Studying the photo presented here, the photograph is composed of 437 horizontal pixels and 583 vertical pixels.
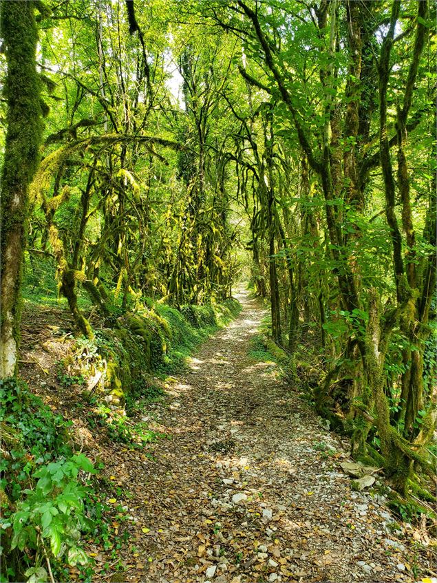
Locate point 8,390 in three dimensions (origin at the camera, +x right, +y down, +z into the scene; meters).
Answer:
(-2.36, 1.11, 3.62)

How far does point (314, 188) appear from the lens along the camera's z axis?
9.55m

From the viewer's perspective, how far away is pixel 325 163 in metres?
5.16

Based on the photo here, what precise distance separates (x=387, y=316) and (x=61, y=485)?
4.55 metres

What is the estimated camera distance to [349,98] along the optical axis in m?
4.53

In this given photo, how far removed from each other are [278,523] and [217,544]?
77 centimetres

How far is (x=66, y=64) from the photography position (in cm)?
1085

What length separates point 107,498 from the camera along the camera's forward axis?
389 cm

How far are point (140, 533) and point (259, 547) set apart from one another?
1.33 metres

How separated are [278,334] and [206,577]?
9814 mm

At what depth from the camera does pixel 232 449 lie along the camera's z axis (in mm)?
5551

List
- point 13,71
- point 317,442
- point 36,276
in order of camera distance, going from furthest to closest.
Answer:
point 36,276 → point 317,442 → point 13,71

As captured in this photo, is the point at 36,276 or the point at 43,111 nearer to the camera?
the point at 43,111

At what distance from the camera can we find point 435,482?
5172mm

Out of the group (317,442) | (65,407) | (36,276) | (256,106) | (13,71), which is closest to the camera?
(13,71)

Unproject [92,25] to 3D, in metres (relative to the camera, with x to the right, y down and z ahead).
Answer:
(-3.33, -7.02, 8.52)

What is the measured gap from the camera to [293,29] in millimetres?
5445

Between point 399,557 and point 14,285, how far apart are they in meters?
5.25

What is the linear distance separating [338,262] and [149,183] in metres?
9.38

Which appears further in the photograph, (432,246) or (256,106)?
(256,106)

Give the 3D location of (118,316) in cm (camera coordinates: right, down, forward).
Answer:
(-248, 61, 794)

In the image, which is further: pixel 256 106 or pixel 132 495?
pixel 256 106

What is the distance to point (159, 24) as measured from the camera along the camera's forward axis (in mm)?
9398
